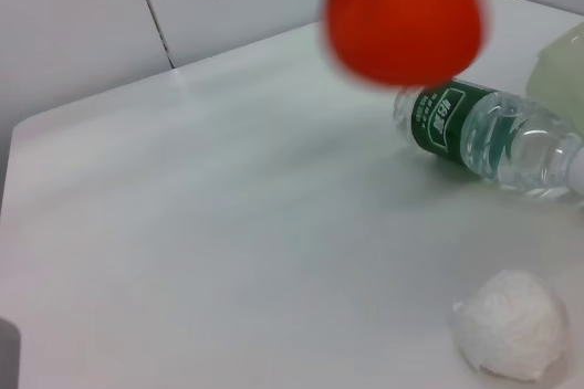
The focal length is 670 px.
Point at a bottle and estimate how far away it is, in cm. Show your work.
Position in the image: (498, 134)
Endpoints: (494, 180), (523, 99)
Size in pixels = √((523 - 494)² + (180 - 99)²) = 86 px
Actual size ≈ 5.8 cm
Distance from the camera = focal length × actual size / size in pixels = 670 × 5.8 / 86 = 45.2 cm
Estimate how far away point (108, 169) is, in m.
0.626
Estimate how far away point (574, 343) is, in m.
0.333
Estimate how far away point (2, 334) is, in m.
0.441
